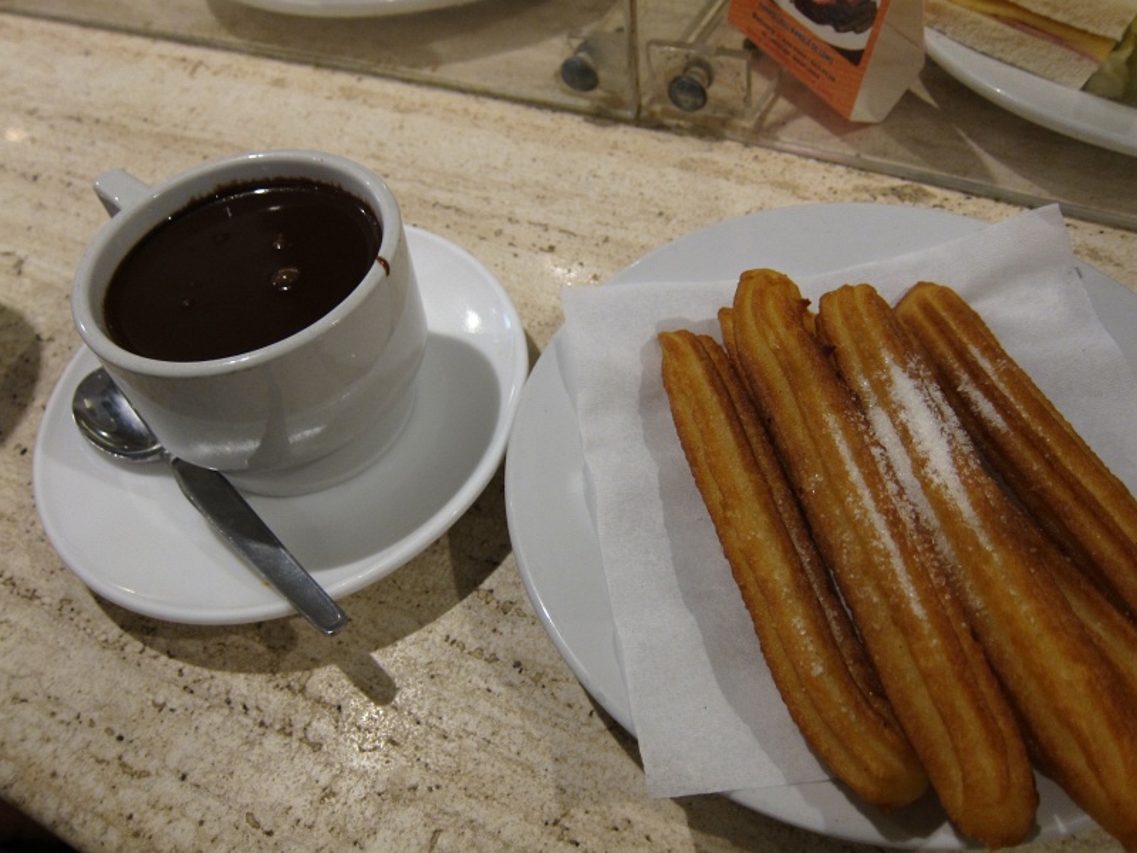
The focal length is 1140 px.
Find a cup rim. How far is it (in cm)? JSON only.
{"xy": [202, 186], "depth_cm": 32.4}
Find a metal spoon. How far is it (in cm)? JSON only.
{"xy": [205, 496], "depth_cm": 33.0}
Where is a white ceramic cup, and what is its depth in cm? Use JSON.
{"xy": [279, 381], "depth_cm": 28.7}
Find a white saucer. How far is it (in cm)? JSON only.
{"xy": [319, 526], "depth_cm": 32.7}
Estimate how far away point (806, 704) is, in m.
0.26
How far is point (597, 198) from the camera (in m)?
0.44
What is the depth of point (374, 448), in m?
0.34
